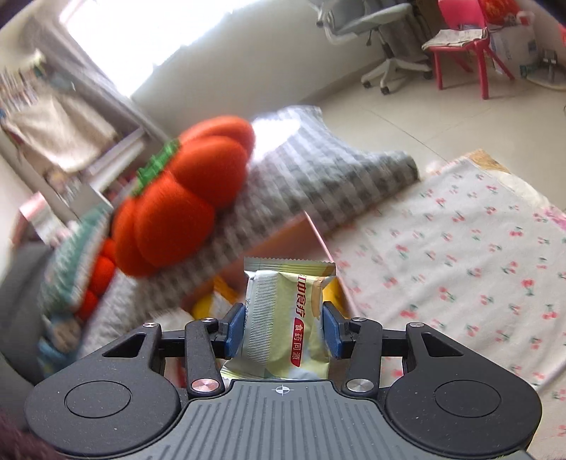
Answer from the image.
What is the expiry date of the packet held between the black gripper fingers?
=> Can't tell from the photo
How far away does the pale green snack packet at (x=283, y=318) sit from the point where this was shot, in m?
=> The pale green snack packet at (x=283, y=318) sits about 0.121 metres away.
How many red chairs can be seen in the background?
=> One
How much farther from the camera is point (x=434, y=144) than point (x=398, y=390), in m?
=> My estimate is 0.801 metres.
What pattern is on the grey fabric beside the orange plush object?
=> A checked pattern
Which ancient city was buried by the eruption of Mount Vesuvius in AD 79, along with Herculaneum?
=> Pompeii
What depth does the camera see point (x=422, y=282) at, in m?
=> That's 0.244 metres.
